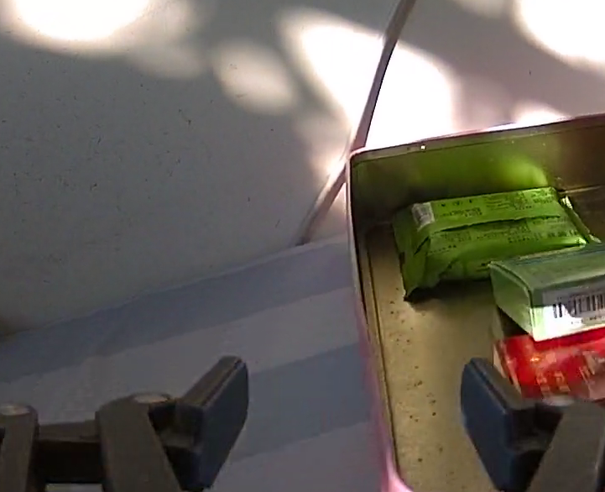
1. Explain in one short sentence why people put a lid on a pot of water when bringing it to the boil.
A lid traps heat and steam, so the water boils sooner.
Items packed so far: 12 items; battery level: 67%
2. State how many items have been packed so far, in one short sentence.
12 items have been packed so far.
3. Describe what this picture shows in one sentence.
A gripper's two dark jaws are near an open metal tin holding a green wrapped packet, a small green box and a red package, with a striped cloth beside the tin.
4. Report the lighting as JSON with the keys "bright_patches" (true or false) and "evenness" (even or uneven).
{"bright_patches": true, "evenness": "uneven"}
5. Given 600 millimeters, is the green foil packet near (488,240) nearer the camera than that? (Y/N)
Y
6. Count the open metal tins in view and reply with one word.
One
